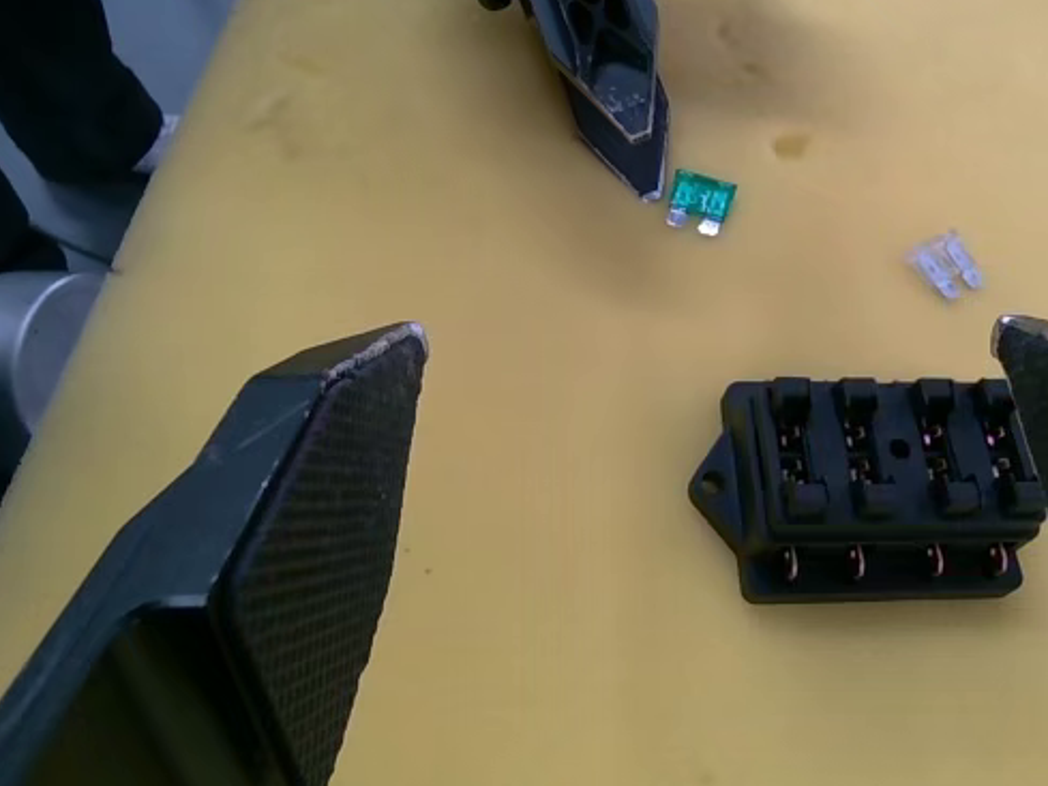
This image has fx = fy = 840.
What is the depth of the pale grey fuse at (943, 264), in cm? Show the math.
Real size ≈ 1.9 cm
Edges: (931, 240), (959, 296)
Apparent size = sqrt((959 - 931)^2 + (296 - 240)^2) = 63 px
Depth = focal length * real size / apparent size = 840 * 1.9 / 63 = 25.3 cm
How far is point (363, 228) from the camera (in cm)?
23.1
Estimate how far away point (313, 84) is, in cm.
26.0
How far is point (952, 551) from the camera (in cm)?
19.1
